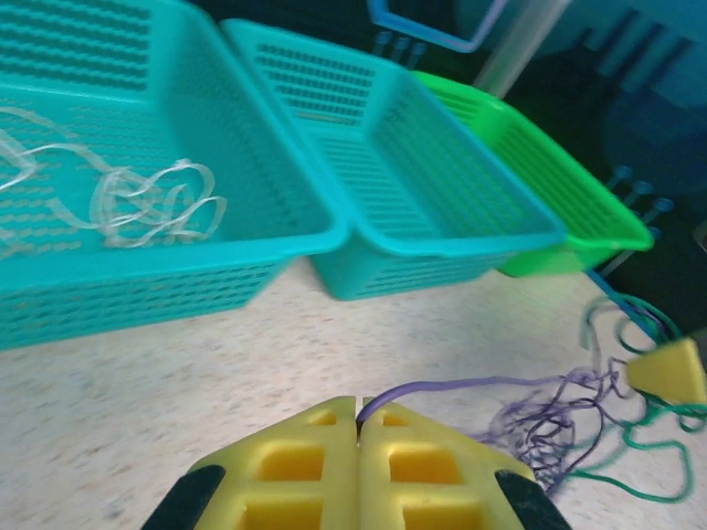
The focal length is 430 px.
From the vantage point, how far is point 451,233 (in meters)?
0.513

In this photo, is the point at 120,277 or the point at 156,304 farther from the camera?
the point at 156,304

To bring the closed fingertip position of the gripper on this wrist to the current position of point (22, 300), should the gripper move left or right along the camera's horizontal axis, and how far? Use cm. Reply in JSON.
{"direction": "left", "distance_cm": 15.1}

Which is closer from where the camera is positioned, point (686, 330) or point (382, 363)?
point (382, 363)

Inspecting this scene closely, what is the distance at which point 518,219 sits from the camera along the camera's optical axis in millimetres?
455

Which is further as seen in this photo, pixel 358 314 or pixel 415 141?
pixel 415 141

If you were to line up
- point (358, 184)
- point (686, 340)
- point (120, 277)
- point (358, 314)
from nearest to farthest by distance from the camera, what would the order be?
point (120, 277)
point (686, 340)
point (358, 314)
point (358, 184)

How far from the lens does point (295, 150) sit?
314 mm

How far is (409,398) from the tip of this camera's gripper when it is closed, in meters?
0.258

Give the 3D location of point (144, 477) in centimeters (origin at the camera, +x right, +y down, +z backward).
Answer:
(-11.1, 11.3, -22.5)

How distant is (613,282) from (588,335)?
0.196 metres

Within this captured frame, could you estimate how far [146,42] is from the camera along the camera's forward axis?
1.393ft

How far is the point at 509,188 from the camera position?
18.30 inches

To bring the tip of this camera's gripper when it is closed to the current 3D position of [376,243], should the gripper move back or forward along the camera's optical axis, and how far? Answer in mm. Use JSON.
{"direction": "forward", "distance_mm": 185}

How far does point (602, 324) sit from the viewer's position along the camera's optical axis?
55.2cm

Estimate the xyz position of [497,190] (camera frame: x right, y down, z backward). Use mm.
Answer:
(159, -82, -474)

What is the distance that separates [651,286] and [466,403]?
0.442 m

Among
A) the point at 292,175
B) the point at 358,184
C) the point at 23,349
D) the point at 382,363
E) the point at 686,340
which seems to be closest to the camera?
the point at 686,340

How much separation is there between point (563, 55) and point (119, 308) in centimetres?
73.9

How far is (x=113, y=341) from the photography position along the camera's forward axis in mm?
268

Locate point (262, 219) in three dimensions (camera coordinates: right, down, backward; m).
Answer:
(-0.070, -0.035, -0.331)

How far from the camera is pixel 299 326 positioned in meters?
0.341

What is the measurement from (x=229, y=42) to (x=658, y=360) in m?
0.445

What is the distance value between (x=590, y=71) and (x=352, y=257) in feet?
1.886

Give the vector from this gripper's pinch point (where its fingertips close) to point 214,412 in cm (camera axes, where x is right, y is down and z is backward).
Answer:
(-8.7, 5.7, -17.2)

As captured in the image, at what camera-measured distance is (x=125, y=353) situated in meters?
0.266

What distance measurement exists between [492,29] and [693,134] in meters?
0.331
